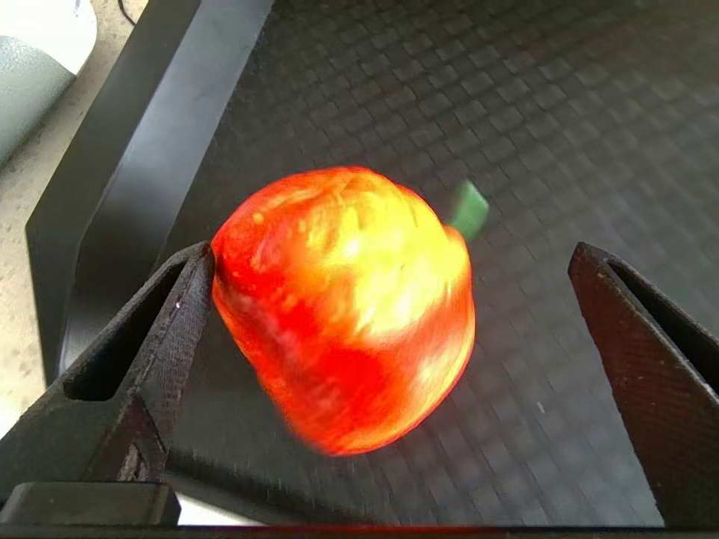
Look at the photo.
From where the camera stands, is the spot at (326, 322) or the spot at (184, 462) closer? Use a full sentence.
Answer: Of the two, the spot at (326, 322) and the spot at (184, 462), the one nearest the camera is the spot at (326, 322).
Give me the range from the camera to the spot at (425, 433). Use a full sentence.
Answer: From where the picture was taken, the spot at (425, 433) is about 16.9 cm away.
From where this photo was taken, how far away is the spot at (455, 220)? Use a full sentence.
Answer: The distance from the camera to the spot at (455, 220) comes out to 19.3 cm.
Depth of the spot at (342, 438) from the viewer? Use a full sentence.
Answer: The camera sees the spot at (342, 438) at a depth of 13.1 cm.
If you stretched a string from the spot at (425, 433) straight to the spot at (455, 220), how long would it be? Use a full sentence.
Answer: Measured point to point, the spot at (425, 433) and the spot at (455, 220) are 8.2 cm apart.
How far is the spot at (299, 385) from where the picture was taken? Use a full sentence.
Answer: The distance between the lens and the spot at (299, 385) is 12.8 cm.
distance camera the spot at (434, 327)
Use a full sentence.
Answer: From where the picture was taken, the spot at (434, 327) is about 13.1 cm away.
